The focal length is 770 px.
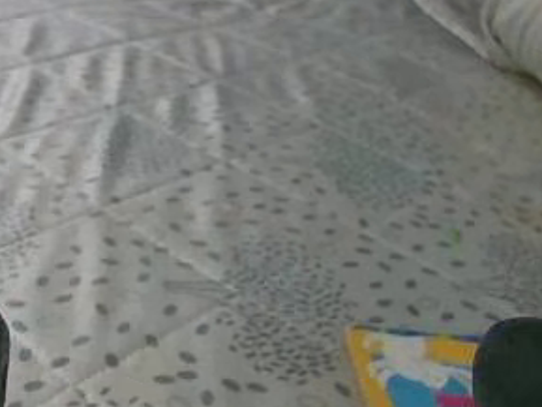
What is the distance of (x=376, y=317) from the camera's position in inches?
14.56

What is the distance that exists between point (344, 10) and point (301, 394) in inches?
22.19

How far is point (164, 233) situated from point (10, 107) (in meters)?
0.178

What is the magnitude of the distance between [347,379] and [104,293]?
4.68 inches

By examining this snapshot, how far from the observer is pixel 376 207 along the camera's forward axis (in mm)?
465

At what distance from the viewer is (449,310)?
385mm

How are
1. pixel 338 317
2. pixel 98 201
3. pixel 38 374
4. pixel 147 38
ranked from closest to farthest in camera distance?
pixel 38 374 → pixel 338 317 → pixel 98 201 → pixel 147 38

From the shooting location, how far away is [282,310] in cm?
36.4

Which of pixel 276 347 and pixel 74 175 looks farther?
pixel 74 175

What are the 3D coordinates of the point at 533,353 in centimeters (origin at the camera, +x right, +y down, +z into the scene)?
(3.1, 1.8, 9.4)

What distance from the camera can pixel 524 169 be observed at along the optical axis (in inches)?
21.55

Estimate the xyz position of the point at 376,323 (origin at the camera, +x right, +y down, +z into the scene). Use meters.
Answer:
(0.049, 0.058, 0.365)

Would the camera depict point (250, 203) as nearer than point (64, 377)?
No

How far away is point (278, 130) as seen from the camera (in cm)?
53.7

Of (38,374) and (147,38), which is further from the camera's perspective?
(147,38)

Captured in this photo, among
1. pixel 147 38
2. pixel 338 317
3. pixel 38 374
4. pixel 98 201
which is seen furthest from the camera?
pixel 147 38

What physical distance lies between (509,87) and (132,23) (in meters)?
0.331

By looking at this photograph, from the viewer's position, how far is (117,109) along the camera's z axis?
1.738 ft

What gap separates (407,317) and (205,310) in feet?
0.325

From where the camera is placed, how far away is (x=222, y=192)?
45.2cm

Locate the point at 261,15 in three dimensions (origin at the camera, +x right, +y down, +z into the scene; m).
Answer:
(-0.011, -0.177, 0.753)

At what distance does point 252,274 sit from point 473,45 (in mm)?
470

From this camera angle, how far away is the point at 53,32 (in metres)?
0.645
